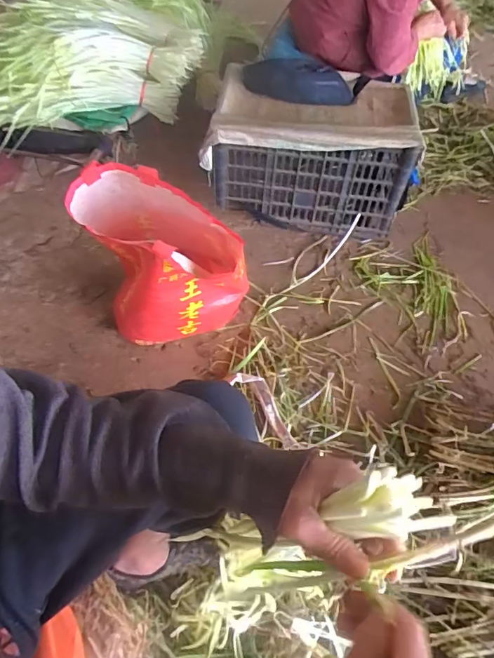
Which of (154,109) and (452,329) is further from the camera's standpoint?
(154,109)

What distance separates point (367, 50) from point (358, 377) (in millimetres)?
959

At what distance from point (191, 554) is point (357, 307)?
0.702 meters

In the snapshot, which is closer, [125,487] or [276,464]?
[276,464]

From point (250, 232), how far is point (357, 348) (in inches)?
18.26

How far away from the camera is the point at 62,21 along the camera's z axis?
1275 mm

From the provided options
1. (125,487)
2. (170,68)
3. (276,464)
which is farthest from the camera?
(170,68)

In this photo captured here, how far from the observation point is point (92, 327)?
3.519 feet

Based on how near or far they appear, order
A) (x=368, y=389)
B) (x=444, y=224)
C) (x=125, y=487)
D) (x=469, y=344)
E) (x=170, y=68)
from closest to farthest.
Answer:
(x=125, y=487) < (x=368, y=389) < (x=469, y=344) < (x=170, y=68) < (x=444, y=224)

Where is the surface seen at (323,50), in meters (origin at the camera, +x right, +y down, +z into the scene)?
(0.228, -0.827, 1.371)

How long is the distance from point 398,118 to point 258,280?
1.716 feet

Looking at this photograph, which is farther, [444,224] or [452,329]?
[444,224]

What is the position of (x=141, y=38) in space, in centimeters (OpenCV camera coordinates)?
(-29.6, -81.5, 129.5)

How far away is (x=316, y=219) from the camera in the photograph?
4.257 feet

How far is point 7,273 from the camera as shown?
117.5cm

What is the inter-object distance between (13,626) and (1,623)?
0.63 inches

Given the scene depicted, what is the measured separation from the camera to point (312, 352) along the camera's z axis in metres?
1.067

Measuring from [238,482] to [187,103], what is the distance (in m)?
1.656

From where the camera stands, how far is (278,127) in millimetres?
1097

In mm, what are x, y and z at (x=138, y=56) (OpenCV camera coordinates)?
(-295, -742, 1258)

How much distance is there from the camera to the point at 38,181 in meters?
1.357

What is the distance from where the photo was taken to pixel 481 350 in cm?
111.2

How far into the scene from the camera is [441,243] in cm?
133.0
